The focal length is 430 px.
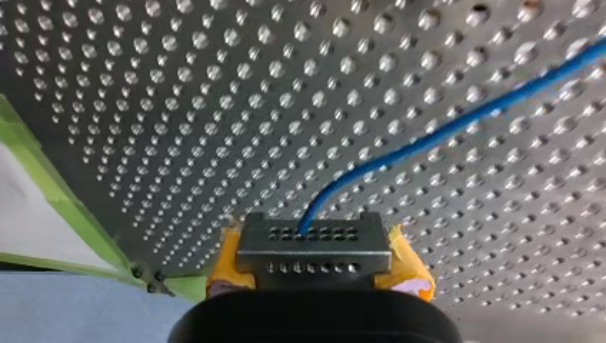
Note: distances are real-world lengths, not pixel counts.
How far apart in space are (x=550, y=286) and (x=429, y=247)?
3.31 inches

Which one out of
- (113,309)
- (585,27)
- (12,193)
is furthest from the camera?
(113,309)

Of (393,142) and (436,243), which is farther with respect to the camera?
(436,243)

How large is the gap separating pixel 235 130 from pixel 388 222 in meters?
0.122

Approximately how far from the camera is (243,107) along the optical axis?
0.860 ft

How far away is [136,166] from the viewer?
0.337 m

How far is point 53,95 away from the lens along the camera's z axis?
30.4cm

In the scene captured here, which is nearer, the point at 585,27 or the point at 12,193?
the point at 585,27

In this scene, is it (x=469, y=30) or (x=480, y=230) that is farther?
(x=480, y=230)

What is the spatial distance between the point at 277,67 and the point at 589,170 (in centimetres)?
17.2

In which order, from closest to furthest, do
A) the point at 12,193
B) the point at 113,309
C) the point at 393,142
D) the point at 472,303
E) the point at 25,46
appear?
the point at 393,142
the point at 25,46
the point at 472,303
the point at 12,193
the point at 113,309

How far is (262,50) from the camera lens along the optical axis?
9.04 inches

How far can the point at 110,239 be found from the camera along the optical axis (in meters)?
0.443

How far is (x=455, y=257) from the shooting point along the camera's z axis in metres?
0.304

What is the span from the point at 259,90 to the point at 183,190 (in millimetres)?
131

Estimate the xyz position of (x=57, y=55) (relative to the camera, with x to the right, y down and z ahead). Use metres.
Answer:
(-0.157, -0.082, 0.274)

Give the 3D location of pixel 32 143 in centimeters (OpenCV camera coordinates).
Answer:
(-22.5, -3.3, 35.6)

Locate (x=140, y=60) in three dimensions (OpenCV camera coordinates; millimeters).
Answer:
(-98, -74, 259)

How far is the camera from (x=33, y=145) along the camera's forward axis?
0.357 m

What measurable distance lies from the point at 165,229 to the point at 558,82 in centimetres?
32.7

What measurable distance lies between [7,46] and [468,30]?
0.284 m

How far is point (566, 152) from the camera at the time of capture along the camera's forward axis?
0.220 m

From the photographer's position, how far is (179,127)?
291 mm
